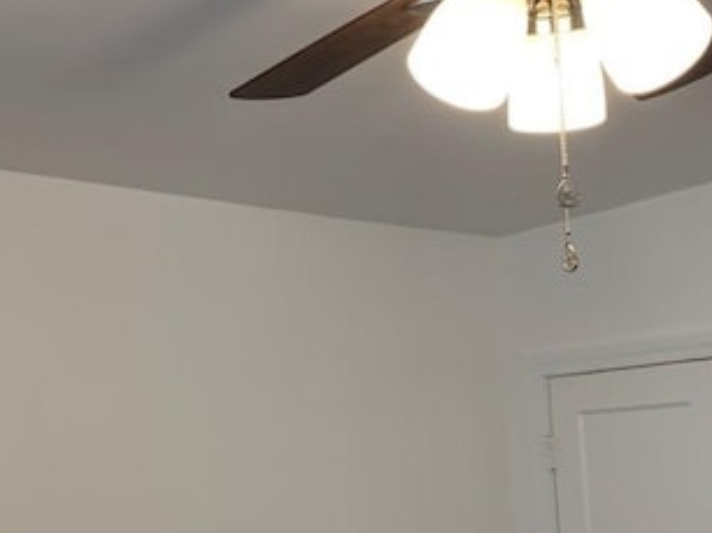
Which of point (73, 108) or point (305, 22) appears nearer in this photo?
point (305, 22)

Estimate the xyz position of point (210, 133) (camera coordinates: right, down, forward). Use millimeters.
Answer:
(-288, -260, 2122)

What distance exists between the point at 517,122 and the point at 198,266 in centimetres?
150

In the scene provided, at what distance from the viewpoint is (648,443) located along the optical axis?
276 cm

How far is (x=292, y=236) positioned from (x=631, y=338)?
0.93 meters

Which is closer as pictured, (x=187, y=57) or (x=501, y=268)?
(x=187, y=57)

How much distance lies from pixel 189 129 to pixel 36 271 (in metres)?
0.54

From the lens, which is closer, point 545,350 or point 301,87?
point 301,87

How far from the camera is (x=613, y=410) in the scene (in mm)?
2855

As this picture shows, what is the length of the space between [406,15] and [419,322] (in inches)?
72.8

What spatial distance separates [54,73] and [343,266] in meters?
1.23

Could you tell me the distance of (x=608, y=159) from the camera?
2.43m

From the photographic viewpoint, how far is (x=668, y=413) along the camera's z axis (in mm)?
2715

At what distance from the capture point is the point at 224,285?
2636 mm

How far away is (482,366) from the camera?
312 centimetres

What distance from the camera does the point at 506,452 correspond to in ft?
10.2

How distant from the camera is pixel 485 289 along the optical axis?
3.18m

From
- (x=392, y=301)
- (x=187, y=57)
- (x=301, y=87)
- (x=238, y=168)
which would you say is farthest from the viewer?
(x=392, y=301)

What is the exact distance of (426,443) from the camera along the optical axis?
2.94 meters

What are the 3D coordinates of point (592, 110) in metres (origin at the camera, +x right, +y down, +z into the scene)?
(0.26, -0.17, 1.18)

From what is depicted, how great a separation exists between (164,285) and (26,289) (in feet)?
1.11

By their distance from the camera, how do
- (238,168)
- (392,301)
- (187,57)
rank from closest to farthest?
(187,57) < (238,168) < (392,301)

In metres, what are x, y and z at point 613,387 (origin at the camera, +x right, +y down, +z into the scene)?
(0.69, 0.33, 2.85)
